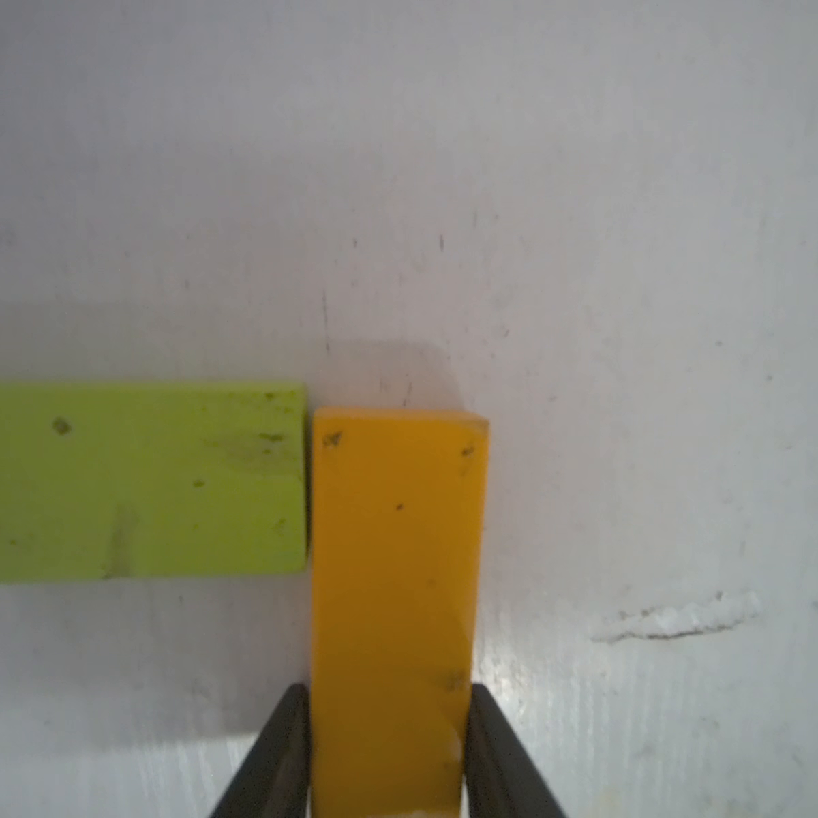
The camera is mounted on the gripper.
- In the camera's picture, would you move the gripper up or down to point at the lime-green block at <52, 481>?
- up
- Identify whether the lime-green block at <52, 481> is left or right of the gripper in the image.
- left
- How far away is the yellow block at <397, 543> from the hand's fingertips? No need to be exact.
- 0.04 m
